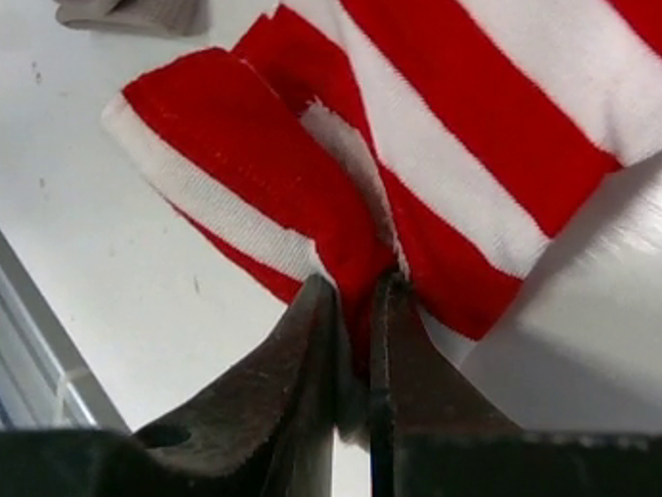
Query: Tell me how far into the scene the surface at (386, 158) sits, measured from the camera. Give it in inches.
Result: 5.1 inches.
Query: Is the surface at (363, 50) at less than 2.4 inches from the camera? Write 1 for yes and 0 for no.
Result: 0
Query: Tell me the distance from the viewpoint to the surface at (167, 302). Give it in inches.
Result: 9.0 inches.
